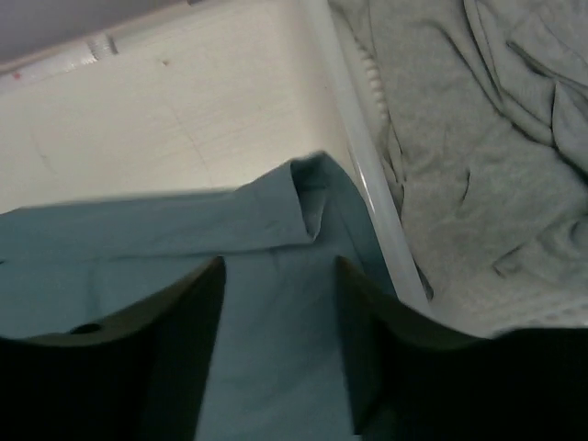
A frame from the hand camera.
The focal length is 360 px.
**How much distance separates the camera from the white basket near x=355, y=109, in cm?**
19.6 centimeters

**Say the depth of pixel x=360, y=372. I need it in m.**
0.089 meters

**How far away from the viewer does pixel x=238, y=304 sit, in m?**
0.279 meters

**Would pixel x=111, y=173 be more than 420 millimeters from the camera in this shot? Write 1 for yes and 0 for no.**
0

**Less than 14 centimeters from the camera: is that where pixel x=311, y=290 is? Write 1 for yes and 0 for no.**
0

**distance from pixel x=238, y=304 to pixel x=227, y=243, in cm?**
4.9 centimeters

